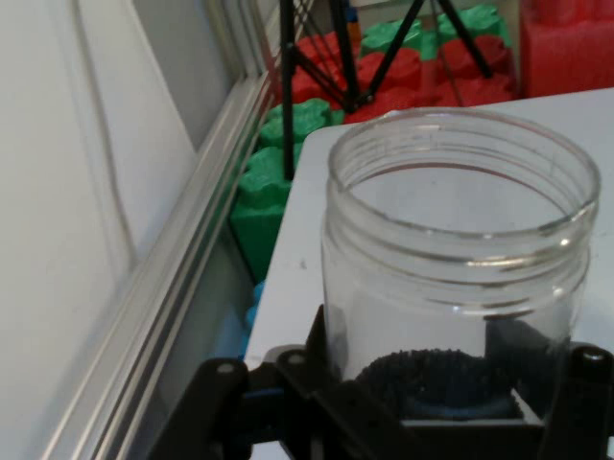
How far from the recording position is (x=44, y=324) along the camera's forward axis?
592 millimetres

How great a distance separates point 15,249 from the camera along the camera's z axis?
56.5 cm

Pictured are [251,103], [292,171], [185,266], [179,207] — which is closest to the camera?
[185,266]

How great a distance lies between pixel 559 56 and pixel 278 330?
542 millimetres

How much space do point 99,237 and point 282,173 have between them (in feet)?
0.994

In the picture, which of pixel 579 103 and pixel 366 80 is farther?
pixel 366 80

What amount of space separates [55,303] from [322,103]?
0.596 m

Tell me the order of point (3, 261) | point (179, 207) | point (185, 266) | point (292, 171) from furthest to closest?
point (292, 171), point (179, 207), point (185, 266), point (3, 261)

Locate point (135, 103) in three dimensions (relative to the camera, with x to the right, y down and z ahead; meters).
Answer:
(-0.229, -0.170, 0.780)

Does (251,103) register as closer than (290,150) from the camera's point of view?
No

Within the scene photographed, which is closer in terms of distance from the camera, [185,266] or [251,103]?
[185,266]

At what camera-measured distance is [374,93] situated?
968 mm

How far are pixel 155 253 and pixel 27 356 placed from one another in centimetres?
20.1

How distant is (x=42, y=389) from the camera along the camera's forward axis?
1.903 feet

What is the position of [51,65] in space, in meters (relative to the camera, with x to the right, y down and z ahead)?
(-0.276, -0.178, 0.632)

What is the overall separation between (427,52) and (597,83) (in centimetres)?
41.2

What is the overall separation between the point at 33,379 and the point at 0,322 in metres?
0.070

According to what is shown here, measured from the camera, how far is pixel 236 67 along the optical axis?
1.109 meters

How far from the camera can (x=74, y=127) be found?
0.661m

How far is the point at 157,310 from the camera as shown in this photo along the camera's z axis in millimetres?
638

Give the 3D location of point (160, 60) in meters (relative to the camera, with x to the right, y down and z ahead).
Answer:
(-0.213, -0.247, 0.850)

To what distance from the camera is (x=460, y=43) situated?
104.1cm

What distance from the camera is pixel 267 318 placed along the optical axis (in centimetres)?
58.2
